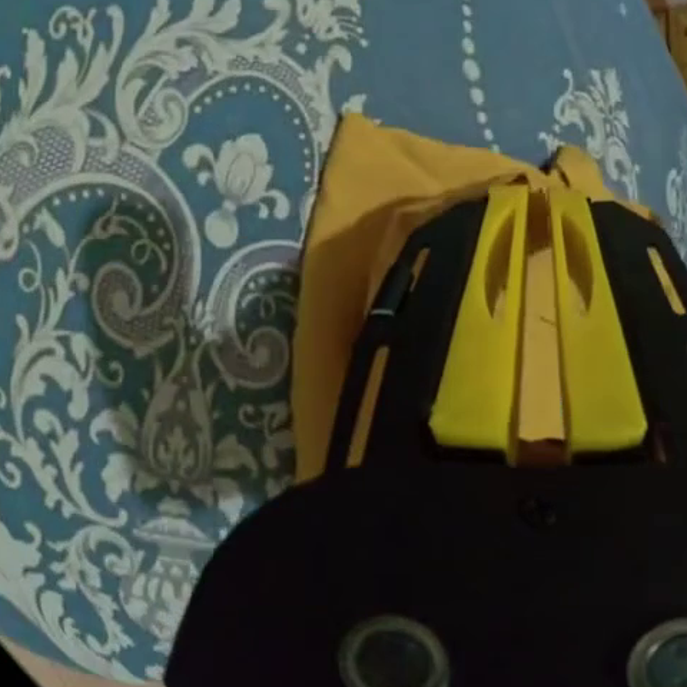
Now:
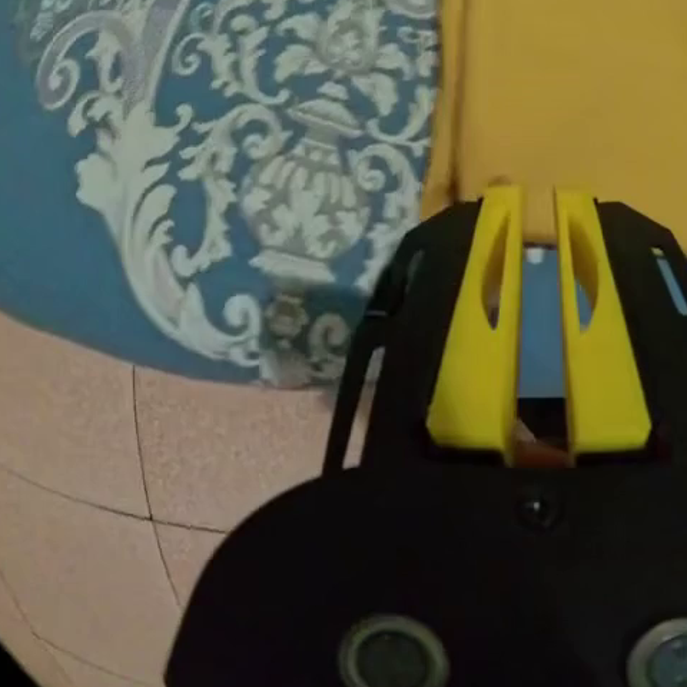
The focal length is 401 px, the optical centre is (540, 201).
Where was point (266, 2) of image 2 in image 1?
[66, 387]
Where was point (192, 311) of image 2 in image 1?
out of view
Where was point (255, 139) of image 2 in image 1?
[113, 559]
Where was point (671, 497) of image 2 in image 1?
on the gripper
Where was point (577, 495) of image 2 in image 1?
on the gripper
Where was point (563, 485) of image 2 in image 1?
on the gripper
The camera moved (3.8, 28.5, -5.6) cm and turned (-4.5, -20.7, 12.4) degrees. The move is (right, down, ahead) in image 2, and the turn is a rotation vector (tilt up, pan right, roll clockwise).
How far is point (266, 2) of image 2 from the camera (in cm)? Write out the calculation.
Match in image 1: (66, 387)
Lens distortion: too large to triangulate
Depth by eye ≈ 24.4 cm
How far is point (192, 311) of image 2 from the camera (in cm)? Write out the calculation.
Match in image 1: out of view, so can't triangulate
Depth by eye ≈ 18.7 cm
